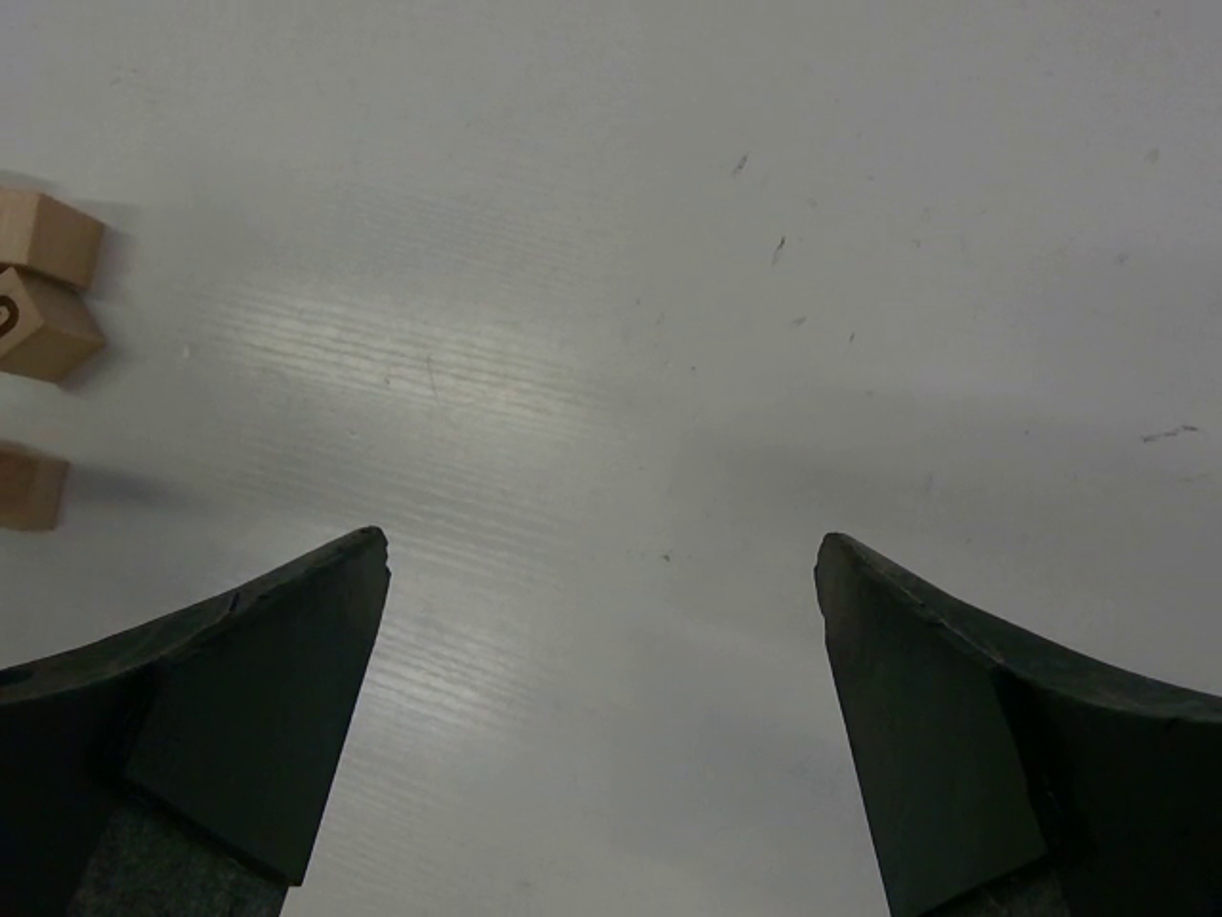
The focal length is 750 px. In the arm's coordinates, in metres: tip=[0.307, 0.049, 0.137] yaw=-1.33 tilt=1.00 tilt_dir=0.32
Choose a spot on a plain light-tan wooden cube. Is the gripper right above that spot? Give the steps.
Plain light-tan wooden cube: at (31, 478)
Spot straight below the gripper: (661, 545)
Offset right in the picture ~ -0.247 m
Offset up in the picture ~ 0.026 m
Picture right, in the arm's axes = (cos(yaw), sin(yaw)) = (cos(-1.33), sin(-1.33)) = (0.238, -0.971)
Picture up, in the arm's axes = (-sin(yaw), cos(yaw)) = (0.971, 0.238)
Move = offset right * picture right + offset up * picture up = -0.247 * (0.238, -0.971) + 0.026 * (0.971, 0.238) = (-0.034, 0.246) m
Goal = tip + move = (0.307, 0.049) + (-0.034, 0.246) = (0.273, 0.295) m
Distance to move = sqrt((-0.034)**2 + 0.246**2) = 0.248 m
Lined up (within 0.02 m)? 0.248 >= 0.02, so no
